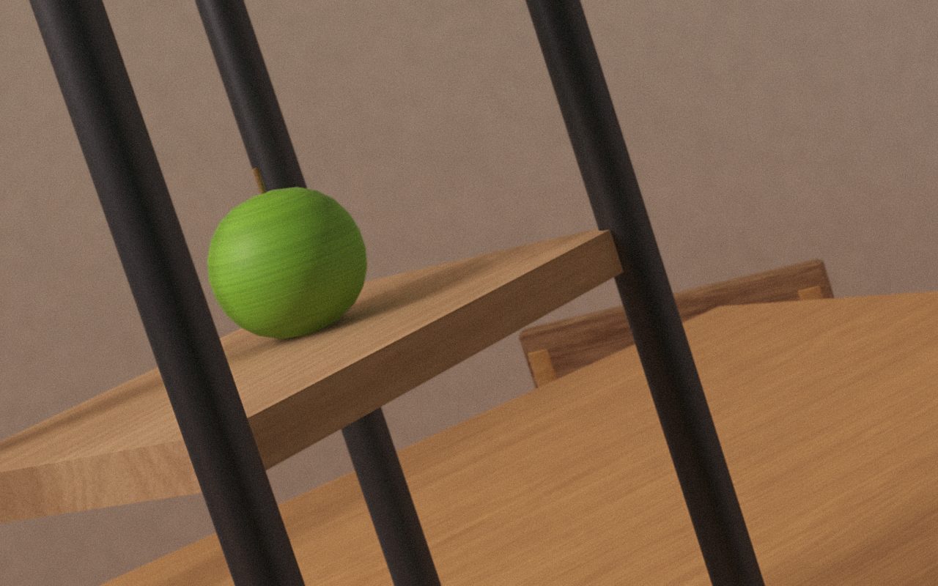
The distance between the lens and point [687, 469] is 83.0 cm.
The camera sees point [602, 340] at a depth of 266.9 cm.
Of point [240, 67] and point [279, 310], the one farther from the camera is point [240, 67].
